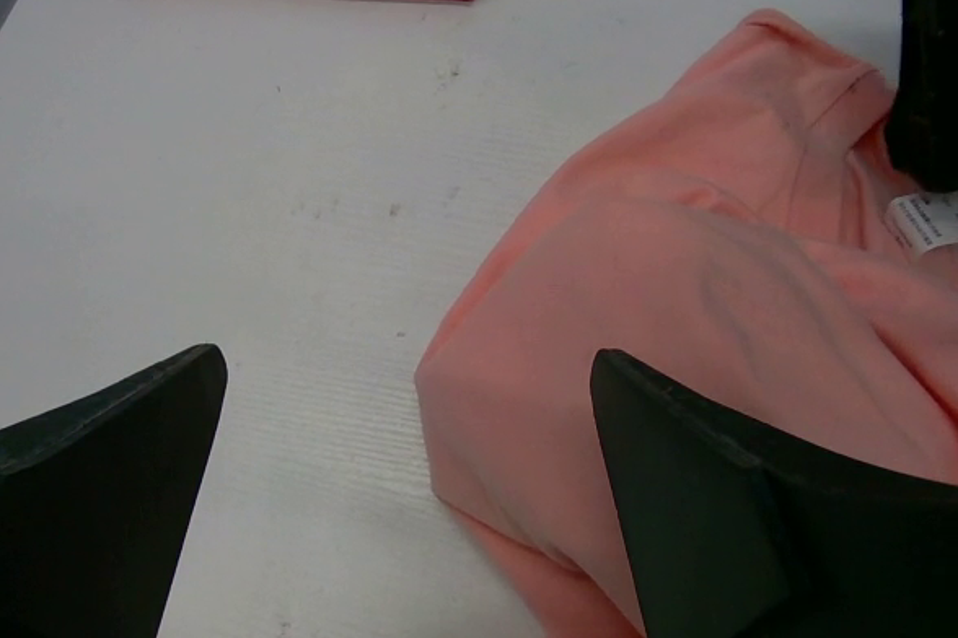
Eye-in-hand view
Q1. If this image were split down the middle into two tiles, which tile would hold the part of the salmon-orange cotton t-shirt @ (732, 189), right or left?
A1. right

Q2. In a horizontally flipped print of this photo, which half, left or right, should you tell a friend to check for the part of the salmon-orange cotton t-shirt @ (732, 189)?
A2. left

